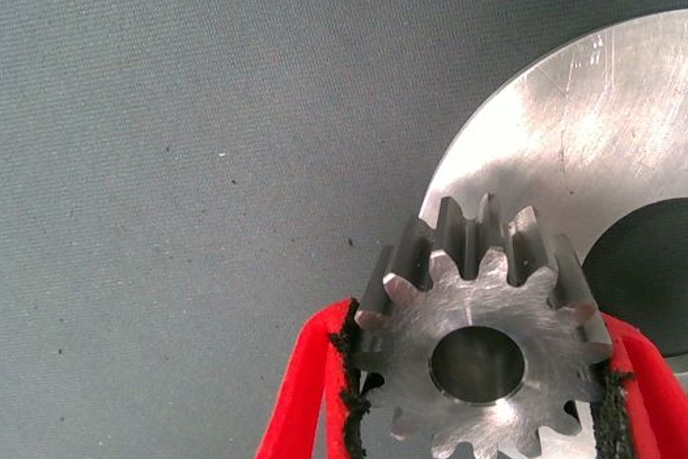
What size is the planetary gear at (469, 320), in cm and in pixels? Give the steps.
True size: about 4.3 cm
Opposite edges: (431, 228), (527, 457)
Apparent size = sqrt((527 - 431)^2 + (457 - 228)^2) = 248 px
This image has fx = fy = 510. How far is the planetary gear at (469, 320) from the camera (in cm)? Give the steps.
Depth = focal length * true size / apparent size = 510 * 4.3 / 248 = 8.8 cm
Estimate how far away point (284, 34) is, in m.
0.12
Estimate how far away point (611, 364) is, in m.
0.08
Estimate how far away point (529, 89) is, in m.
0.11
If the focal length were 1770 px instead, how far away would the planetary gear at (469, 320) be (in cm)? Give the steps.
Depth = focal length * true size / apparent size = 1770 * 4.3 / 248 = 30.7 cm
